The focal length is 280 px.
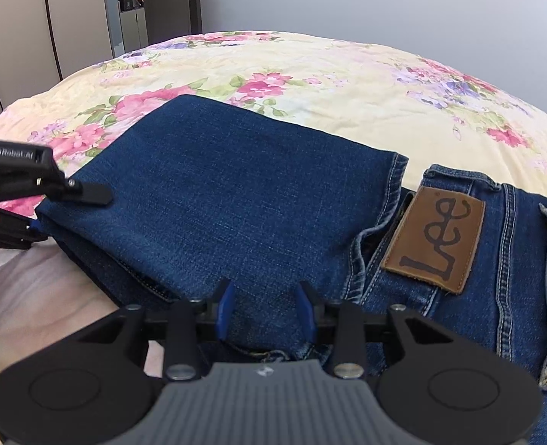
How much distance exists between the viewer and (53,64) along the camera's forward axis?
1.088 meters

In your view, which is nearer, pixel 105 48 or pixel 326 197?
pixel 326 197

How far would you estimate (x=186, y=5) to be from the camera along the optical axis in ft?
5.630

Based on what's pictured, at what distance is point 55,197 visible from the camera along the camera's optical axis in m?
0.155

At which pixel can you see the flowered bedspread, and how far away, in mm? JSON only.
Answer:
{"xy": [307, 64], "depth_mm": 514}

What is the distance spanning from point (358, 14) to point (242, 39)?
1208mm

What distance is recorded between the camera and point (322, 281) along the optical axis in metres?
0.151

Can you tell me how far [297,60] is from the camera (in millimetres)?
544

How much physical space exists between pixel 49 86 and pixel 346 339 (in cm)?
191.6

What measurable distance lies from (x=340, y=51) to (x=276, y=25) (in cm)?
149.9

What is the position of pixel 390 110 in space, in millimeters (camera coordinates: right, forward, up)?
(165, 352, 155)

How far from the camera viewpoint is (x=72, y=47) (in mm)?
1134

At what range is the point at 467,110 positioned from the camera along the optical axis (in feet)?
1.286

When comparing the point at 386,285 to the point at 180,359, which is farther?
the point at 386,285

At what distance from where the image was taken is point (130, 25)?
2794mm

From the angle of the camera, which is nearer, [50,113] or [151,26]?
[50,113]

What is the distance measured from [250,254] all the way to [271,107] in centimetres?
25.0

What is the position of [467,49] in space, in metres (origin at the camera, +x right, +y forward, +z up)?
(1.235, 1.225, 1.078)
